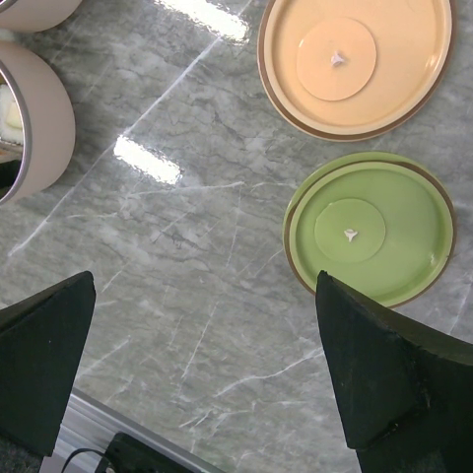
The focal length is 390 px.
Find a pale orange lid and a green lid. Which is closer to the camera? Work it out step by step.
Pale orange lid: pixel (350, 69), depth: about 23.4 cm
Green lid: pixel (371, 222), depth: about 26.1 cm
Comparison: 23.4 < 26.1
Answer: pale orange lid
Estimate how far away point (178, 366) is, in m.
0.35
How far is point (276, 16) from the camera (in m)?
0.24
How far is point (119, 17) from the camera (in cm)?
26.4
